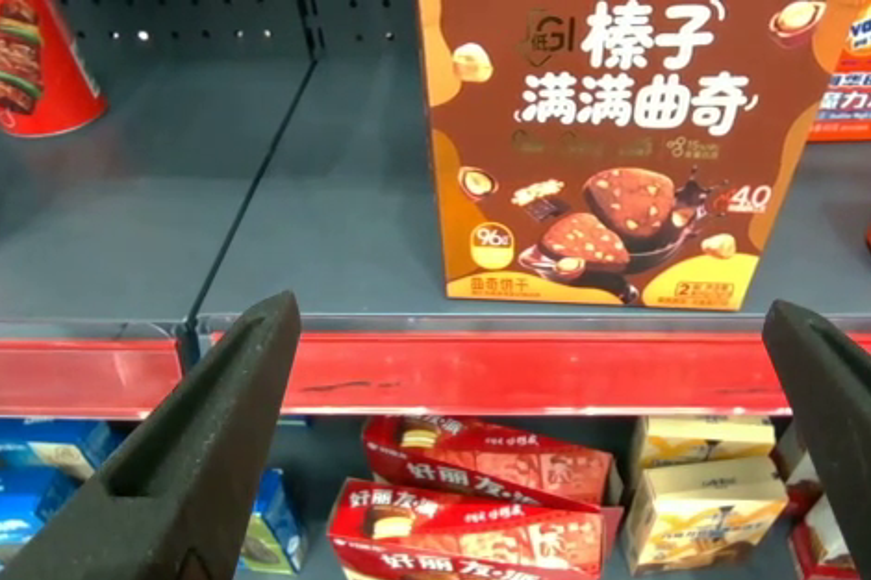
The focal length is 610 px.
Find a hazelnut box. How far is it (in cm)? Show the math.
Location: (619, 149)
Opposite edges: (432, 155), (801, 155)
Span in pixels = 801 − 432 = 369 px
Actual span ≈ 13.0 cm
Depth = focal length × actual span / span in pixels = 610 × 13.0 / 369 = 21.5 cm
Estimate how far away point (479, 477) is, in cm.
54.9
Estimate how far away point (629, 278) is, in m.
0.264
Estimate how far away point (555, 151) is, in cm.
21.9
